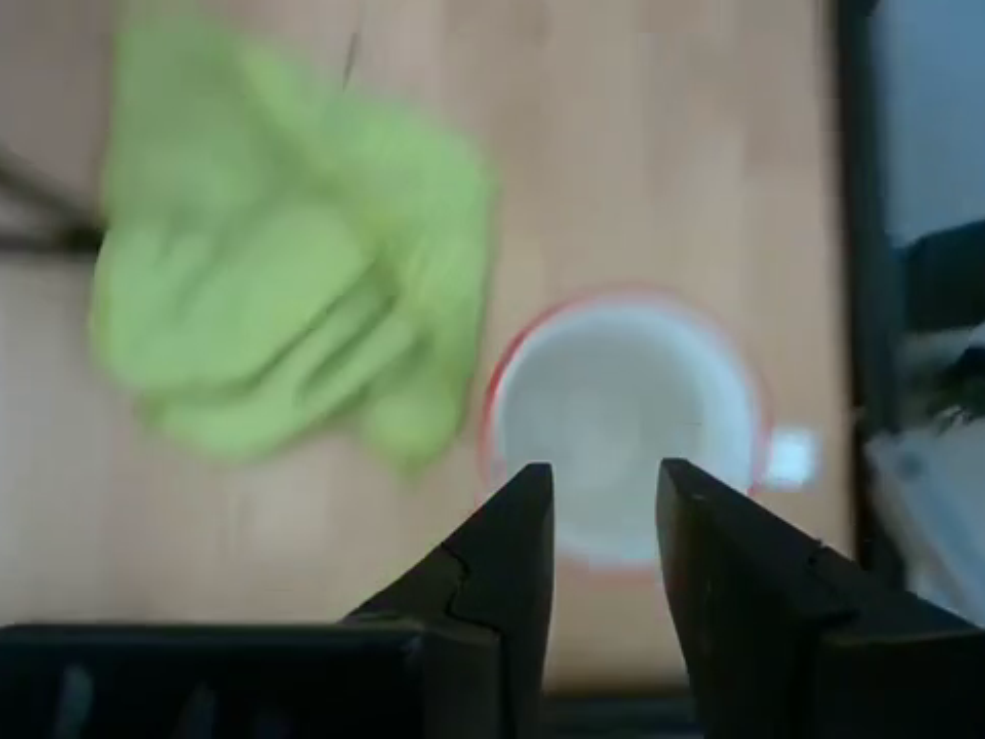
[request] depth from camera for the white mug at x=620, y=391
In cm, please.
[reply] Roughly 20.9cm.
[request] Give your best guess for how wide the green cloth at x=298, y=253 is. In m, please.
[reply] Roughly 0.160m.
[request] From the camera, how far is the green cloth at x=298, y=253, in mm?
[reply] Roughly 262mm.
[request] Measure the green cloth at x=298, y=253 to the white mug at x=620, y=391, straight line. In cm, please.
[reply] Roughly 14.2cm.
